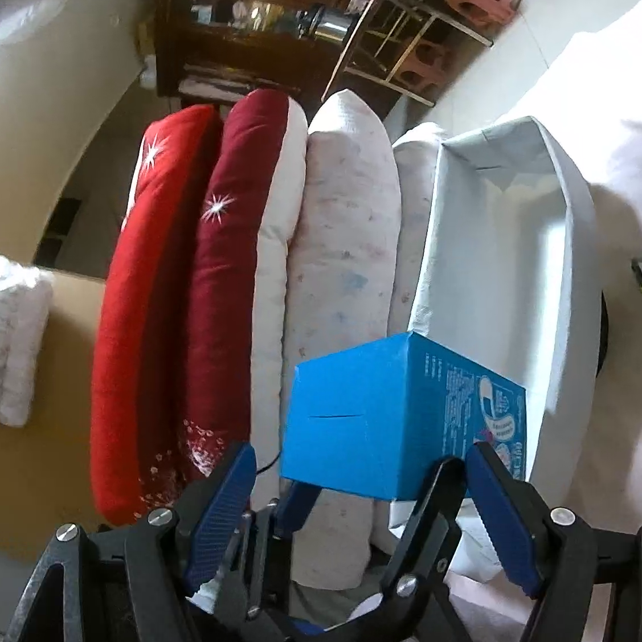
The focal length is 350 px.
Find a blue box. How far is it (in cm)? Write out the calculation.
Position in the image: (388, 407)
Edges: (403, 334), (403, 499)
Span in the image = 499 − 334 = 165 px
Physical span ≈ 6.4 cm
Distance from the camera = focal length × physical span ÷ span in the image = 350 × 6.4 ÷ 165 = 13.6 cm
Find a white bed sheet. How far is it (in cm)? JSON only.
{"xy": [638, 445], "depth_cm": 17.8}
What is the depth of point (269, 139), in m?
0.299
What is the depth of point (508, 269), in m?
0.337
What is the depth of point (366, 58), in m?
1.238
